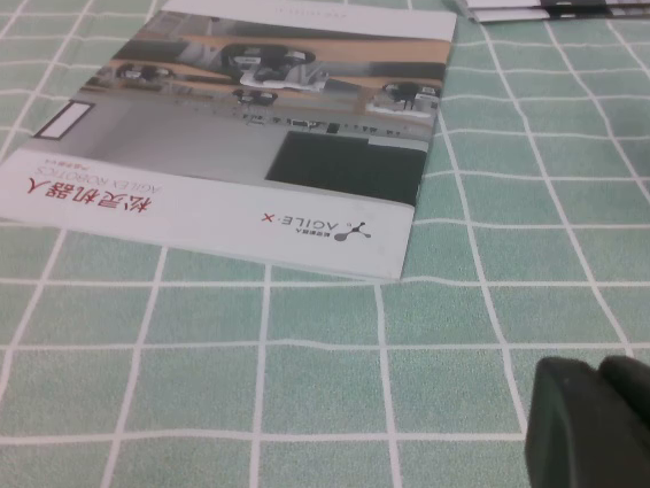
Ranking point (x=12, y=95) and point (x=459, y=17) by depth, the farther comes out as point (x=459, y=17).
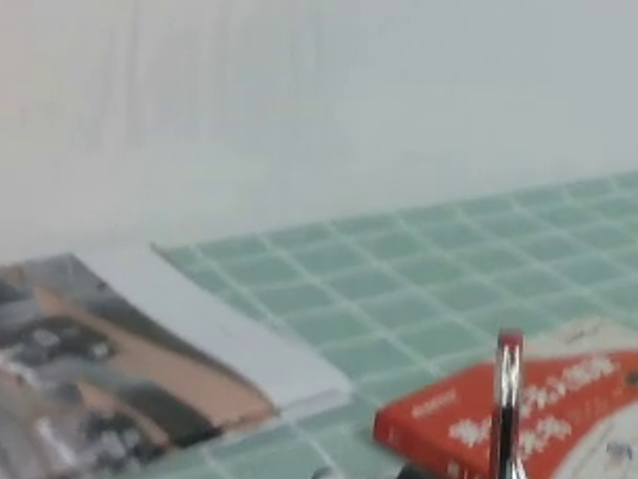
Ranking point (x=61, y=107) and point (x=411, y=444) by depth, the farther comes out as point (x=61, y=107).
